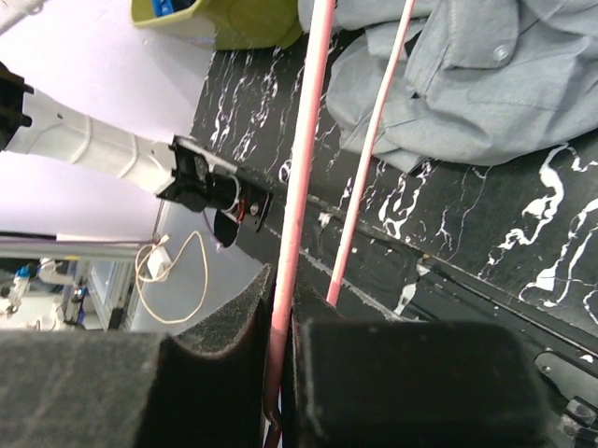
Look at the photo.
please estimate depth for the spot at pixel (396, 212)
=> around 417 mm
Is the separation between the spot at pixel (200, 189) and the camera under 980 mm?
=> yes
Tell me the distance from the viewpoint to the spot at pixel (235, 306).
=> around 98 mm
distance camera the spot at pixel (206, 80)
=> around 805 mm
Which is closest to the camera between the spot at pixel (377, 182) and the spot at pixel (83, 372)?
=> the spot at pixel (83, 372)
